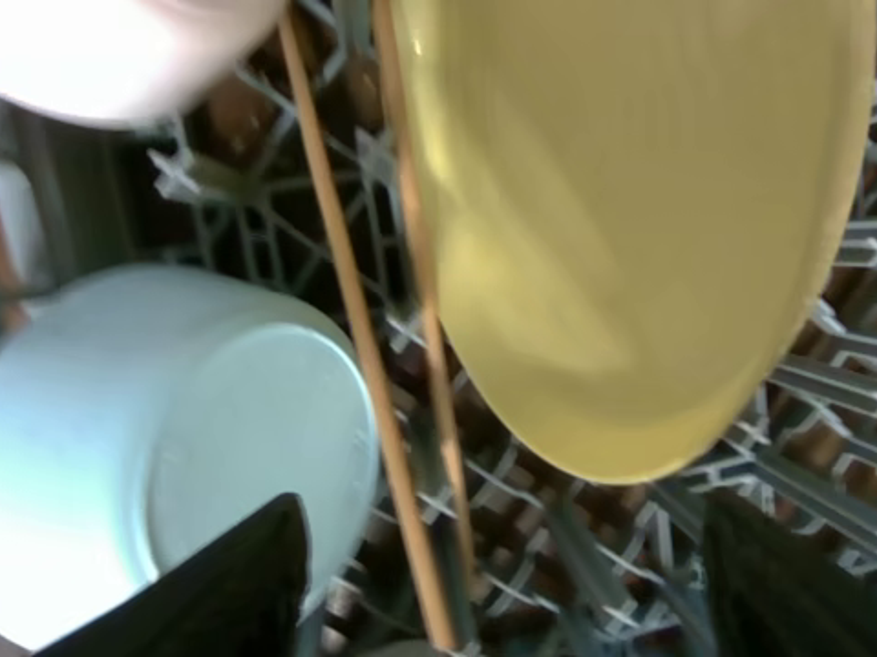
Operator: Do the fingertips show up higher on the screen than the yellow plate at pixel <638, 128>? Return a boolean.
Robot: False
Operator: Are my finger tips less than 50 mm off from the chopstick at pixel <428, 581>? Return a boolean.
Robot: False
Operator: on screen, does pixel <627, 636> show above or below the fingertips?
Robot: Below
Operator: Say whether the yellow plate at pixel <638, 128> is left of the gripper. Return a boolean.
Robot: False
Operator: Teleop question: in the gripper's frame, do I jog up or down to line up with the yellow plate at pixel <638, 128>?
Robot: Up
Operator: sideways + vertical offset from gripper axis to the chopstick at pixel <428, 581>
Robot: Left by 20 mm, down by 76 mm
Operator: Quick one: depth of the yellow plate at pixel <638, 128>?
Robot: 135 mm
